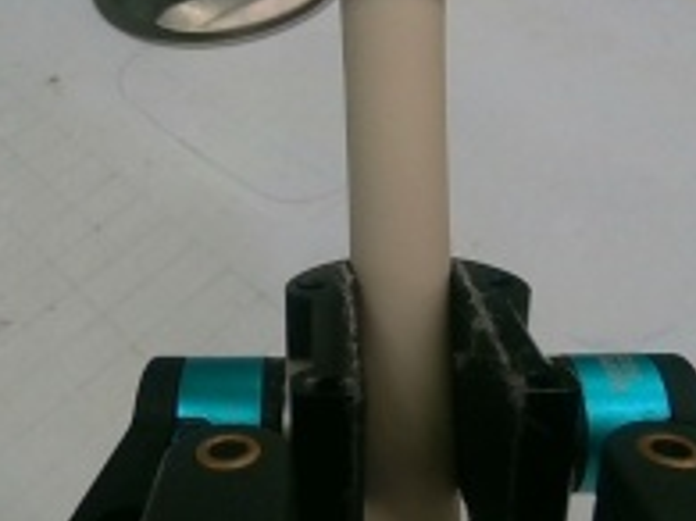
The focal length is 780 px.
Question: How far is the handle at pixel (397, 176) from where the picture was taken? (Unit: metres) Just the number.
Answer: 0.097

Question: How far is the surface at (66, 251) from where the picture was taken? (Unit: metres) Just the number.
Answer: 0.315

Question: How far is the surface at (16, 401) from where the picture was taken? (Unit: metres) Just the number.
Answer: 0.274

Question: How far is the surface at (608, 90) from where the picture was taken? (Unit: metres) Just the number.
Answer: 0.350

